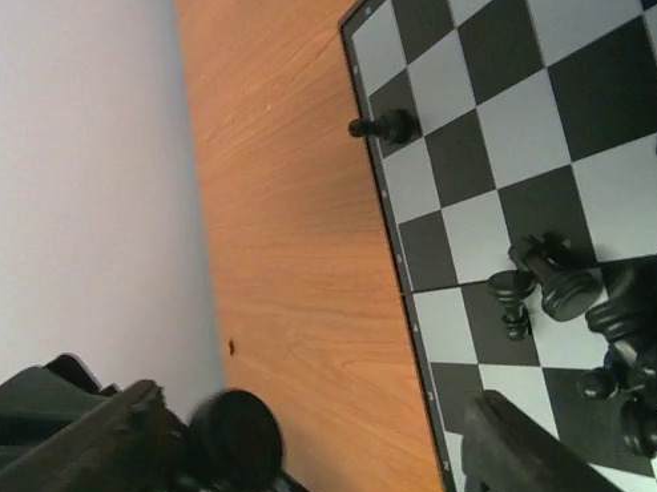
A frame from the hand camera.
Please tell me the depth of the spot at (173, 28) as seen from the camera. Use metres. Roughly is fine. 0.61 metres
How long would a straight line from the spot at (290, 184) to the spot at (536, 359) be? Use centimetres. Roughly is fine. 23 centimetres
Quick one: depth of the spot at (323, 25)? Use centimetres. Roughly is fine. 30 centimetres
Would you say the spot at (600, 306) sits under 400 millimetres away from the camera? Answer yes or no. yes
